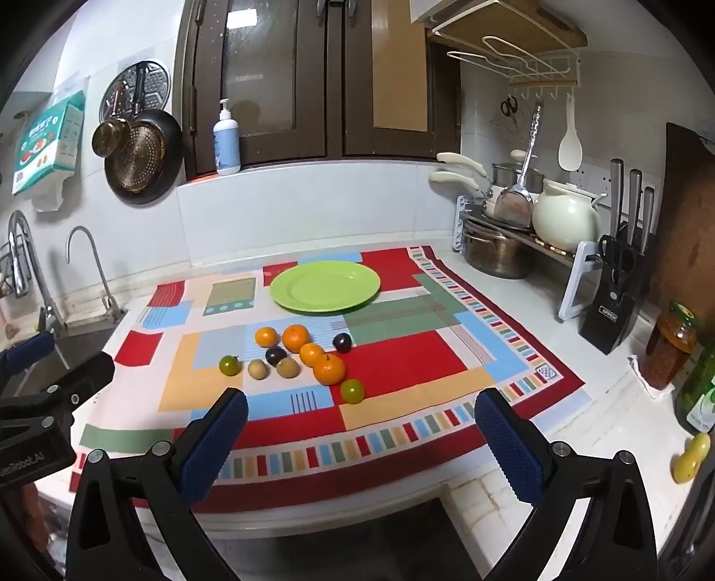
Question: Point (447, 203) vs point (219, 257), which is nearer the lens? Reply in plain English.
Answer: Of point (447, 203) and point (219, 257), the shallower in depth is point (219, 257).

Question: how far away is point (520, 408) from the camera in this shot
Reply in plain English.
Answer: The depth of point (520, 408) is 28.9 centimetres.

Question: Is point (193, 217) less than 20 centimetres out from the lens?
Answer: nope

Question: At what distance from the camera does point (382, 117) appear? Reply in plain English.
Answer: Point (382, 117) lies at roughly 60.9 centimetres from the camera.

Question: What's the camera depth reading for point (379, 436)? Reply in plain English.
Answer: The camera depth at point (379, 436) is 27.2 centimetres.

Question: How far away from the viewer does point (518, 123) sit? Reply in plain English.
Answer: Point (518, 123) sits 51.2 centimetres from the camera.

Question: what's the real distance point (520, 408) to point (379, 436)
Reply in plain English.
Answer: From point (520, 408) to point (379, 436) it is 18.2 centimetres.

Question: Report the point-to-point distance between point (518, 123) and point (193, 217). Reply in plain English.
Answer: The distance separating point (518, 123) and point (193, 217) is roughly 85.2 centimetres.

